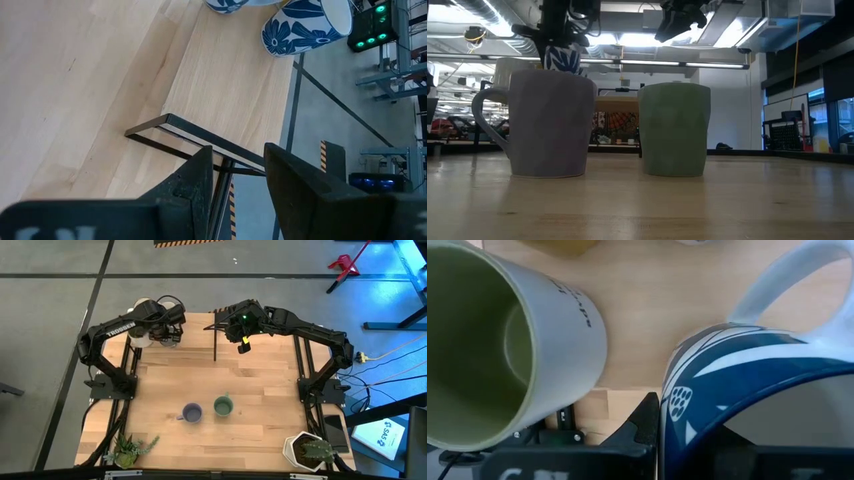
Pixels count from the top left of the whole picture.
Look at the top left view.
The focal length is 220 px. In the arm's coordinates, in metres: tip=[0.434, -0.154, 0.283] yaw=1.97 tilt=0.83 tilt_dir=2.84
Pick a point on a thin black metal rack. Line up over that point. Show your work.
Thin black metal rack: pixel (197, 130)
Going straight down, the gripper lands at: (111, 165)
Gap right in the picture ≈ 0.044 m
Gap up in the picture ≈ 0.035 m
Picture right, in the arm's axes = (cos(yaw), sin(yaw)) = (cos(1.97), sin(1.97)) = (-0.389, 0.921)
Picture up, in the arm's axes = (-sin(yaw), cos(yaw)) = (-0.921, -0.389)
Move = gap right × picture right + gap up × picture up = 0.044 × (-0.389, 0.921) + 0.035 × (-0.921, -0.389) = (-0.049, 0.027) m
Goal = tip + move = (0.434, -0.154) + (-0.049, 0.027) = (0.385, -0.127) m
Length of the move = √((-0.049)² + 0.027²) = 0.056 m
Lined up to begin with (within 0.02 m)? 0.056 ≥ 0.02, so no
